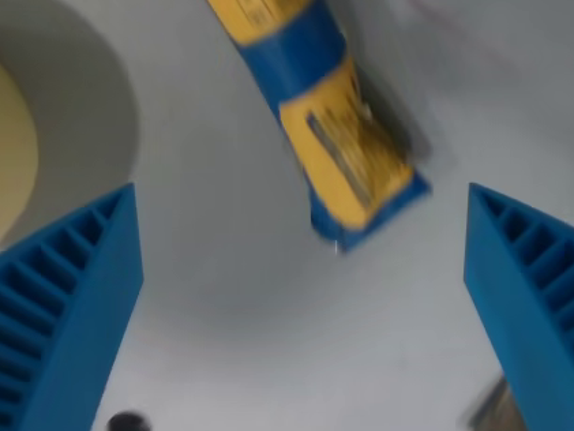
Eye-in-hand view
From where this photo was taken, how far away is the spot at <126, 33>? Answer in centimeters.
27.5 cm from the camera.
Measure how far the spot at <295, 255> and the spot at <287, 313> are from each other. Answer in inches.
About 1.0 in.
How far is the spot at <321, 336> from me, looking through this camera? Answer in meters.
I'd say 0.322 m.
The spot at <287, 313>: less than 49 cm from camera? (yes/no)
yes
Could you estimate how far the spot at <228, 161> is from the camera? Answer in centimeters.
The spot at <228, 161> sits about 29.3 cm away.
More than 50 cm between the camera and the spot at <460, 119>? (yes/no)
no
